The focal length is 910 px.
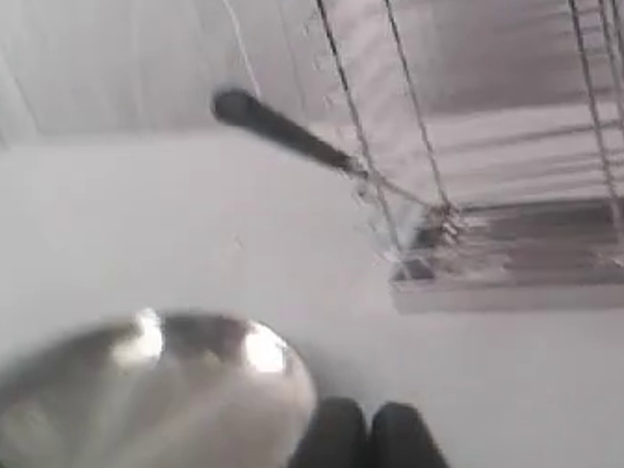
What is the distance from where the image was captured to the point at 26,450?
20.02 inches

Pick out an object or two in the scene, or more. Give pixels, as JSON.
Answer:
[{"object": "knife", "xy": [296, 138]}]

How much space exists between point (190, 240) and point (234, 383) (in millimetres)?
229

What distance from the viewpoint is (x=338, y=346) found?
0.514 meters

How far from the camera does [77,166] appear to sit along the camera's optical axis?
0.955 meters

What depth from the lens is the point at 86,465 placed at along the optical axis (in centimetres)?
48.1

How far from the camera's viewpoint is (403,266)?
555 millimetres

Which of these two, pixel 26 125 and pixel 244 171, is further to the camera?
pixel 26 125

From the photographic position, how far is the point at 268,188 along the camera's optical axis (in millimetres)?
764

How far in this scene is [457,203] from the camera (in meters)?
0.612

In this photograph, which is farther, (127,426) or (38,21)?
(38,21)

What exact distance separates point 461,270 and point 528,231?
0.052m

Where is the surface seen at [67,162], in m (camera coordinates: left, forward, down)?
(0.254, 0.974, -0.075)

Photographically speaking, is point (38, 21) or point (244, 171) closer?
point (244, 171)

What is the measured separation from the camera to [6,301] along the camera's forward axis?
28.29 inches

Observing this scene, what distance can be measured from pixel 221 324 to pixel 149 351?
1.89 inches

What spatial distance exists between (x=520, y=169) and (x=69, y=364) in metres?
0.324

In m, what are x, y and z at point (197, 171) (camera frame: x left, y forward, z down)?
(0.104, 0.843, -0.057)
